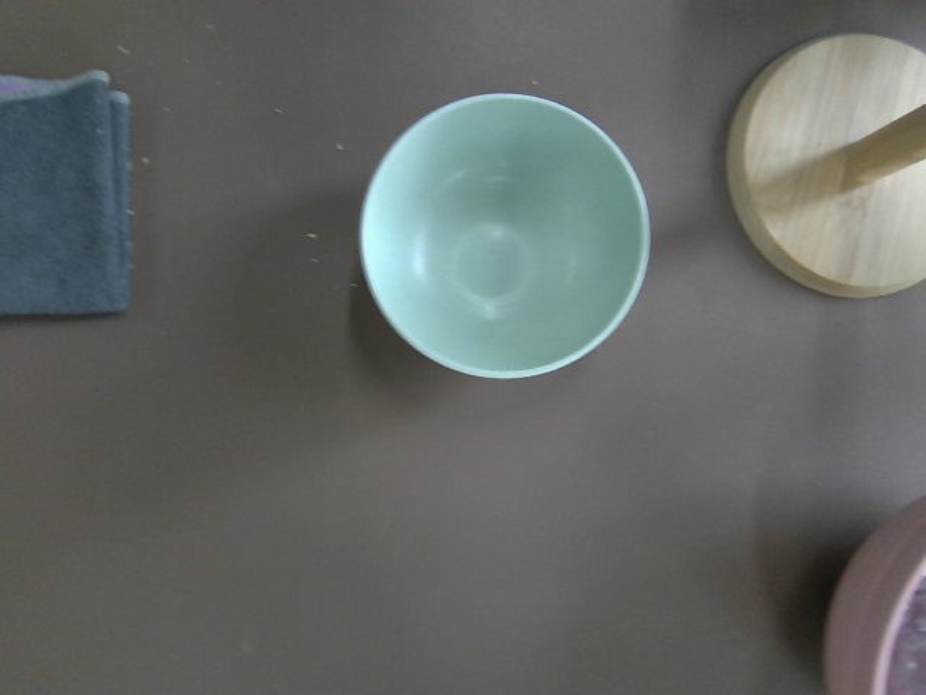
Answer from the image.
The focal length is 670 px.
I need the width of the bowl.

roughly 13.5 cm

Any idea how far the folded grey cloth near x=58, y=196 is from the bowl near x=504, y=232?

roughly 23.2 cm

